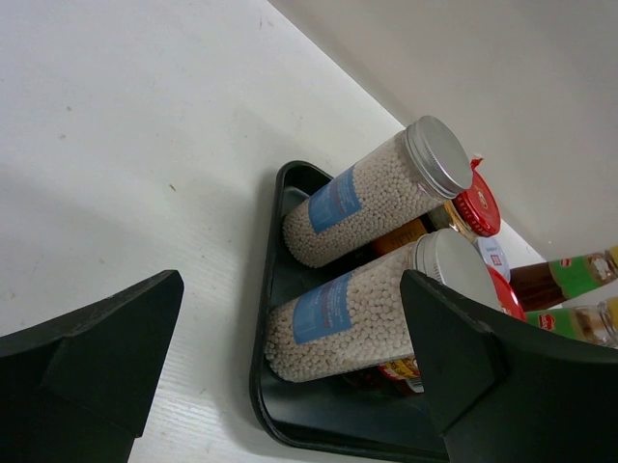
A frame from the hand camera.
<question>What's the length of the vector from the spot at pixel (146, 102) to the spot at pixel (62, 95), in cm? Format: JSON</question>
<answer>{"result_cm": 5.9}</answer>
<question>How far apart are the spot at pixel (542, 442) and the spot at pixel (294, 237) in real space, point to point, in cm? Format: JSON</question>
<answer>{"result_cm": 26.0}</answer>
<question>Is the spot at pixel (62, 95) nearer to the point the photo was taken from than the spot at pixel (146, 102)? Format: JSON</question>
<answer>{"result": true}</answer>
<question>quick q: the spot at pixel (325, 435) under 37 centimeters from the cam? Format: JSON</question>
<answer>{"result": true}</answer>
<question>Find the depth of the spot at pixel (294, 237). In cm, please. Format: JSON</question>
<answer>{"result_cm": 31.8}</answer>
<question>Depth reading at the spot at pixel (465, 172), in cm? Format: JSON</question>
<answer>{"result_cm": 25.5}</answer>
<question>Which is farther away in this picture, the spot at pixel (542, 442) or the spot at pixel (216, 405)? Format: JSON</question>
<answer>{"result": "spot at pixel (216, 405)"}</answer>
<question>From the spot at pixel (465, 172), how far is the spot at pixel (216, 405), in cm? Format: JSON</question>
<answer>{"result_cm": 22.4}</answer>
